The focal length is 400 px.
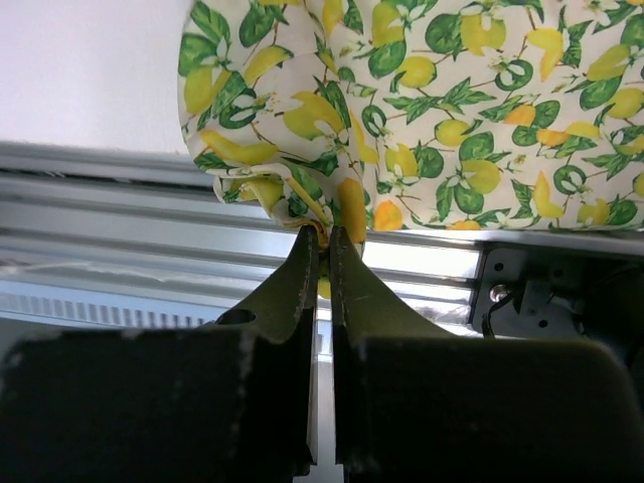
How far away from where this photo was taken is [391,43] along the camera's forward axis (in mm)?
223

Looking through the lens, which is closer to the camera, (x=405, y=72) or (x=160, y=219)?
(x=405, y=72)

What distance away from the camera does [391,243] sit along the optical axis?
294 mm

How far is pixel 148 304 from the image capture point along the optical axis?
0.332m

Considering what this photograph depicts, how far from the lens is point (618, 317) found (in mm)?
242

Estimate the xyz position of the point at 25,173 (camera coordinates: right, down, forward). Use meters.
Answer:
(-0.260, -0.052, 0.325)

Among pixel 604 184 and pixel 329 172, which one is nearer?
pixel 329 172

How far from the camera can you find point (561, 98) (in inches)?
9.00

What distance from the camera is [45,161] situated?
0.317 m

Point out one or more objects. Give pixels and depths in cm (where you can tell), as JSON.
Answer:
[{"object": "fabric", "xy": [331, 205]}, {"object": "metal rail", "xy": [122, 201], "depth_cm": 31.5}]

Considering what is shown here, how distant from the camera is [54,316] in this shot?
347mm

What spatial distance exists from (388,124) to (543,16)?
105mm

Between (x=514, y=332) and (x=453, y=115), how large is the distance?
0.170m

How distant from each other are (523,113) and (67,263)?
0.383m

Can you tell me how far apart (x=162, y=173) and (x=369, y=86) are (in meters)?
0.181

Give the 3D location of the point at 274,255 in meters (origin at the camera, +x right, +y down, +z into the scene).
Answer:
(-0.040, 0.017, 0.308)

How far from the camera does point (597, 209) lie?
255mm

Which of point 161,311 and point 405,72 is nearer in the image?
point 405,72
